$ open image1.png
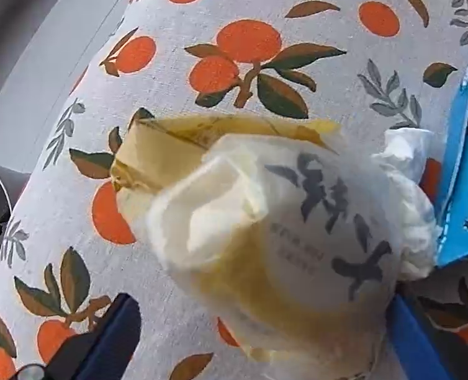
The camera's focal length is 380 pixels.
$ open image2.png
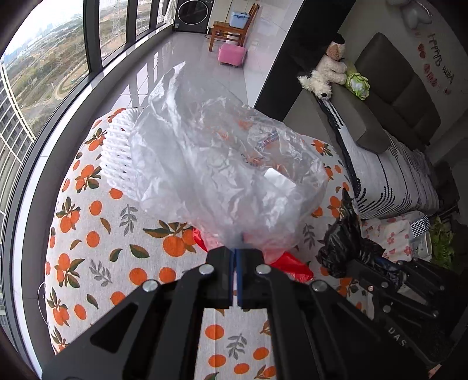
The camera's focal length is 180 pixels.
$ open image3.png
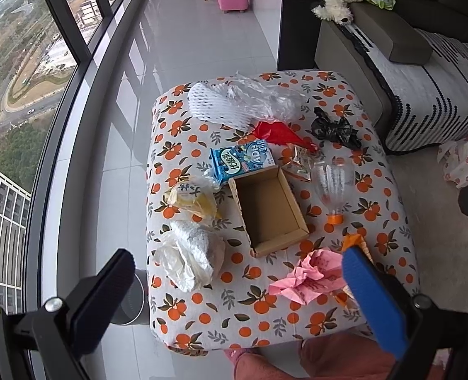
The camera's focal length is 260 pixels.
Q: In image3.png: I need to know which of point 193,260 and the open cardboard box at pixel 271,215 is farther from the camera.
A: The farther one is the open cardboard box at pixel 271,215.
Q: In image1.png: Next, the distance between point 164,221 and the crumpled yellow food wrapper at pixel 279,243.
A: I get 2.5 cm.
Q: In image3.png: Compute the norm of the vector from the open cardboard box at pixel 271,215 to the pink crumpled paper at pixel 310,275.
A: Approximately 14.6 cm.
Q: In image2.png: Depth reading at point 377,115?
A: The camera is 105.5 cm from point 377,115.
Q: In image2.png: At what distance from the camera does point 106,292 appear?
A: Looks like 13.7 cm.
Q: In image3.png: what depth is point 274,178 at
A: Estimated at 49.0 cm.
